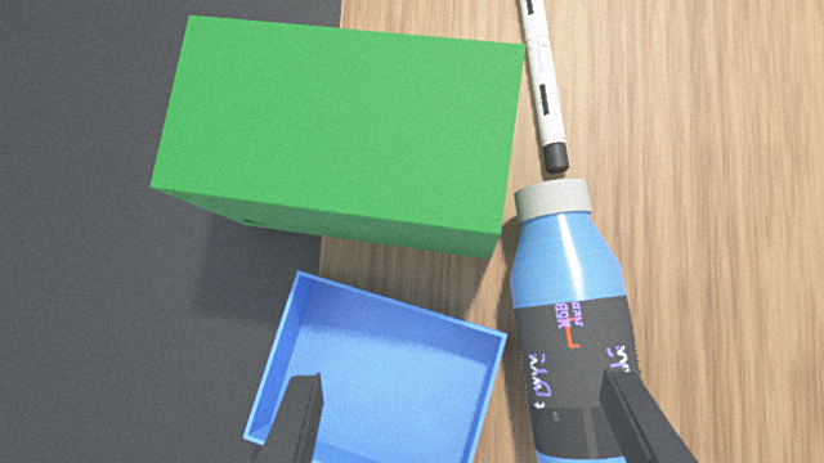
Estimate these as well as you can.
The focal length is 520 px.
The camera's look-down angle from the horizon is 79°.
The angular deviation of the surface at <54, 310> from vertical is 90°.
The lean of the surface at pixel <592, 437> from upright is 81°.
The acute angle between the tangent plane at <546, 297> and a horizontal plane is 31°.
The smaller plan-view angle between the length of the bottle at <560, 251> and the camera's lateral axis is 83°.
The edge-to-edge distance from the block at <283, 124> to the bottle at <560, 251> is 0.005 meters.
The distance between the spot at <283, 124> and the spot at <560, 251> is 0.111 meters.
